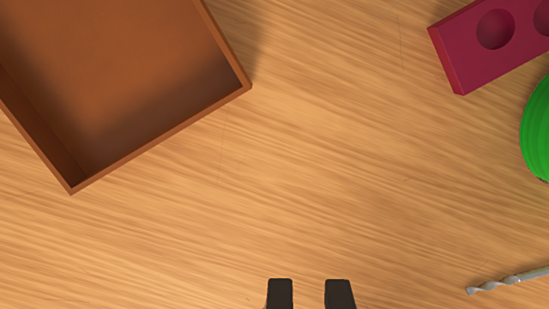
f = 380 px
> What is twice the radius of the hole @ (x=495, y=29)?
20 millimetres
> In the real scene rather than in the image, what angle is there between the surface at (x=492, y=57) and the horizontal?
0°
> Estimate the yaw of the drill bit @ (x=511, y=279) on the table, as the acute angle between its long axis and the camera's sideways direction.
16°
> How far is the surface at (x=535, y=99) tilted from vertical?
0°
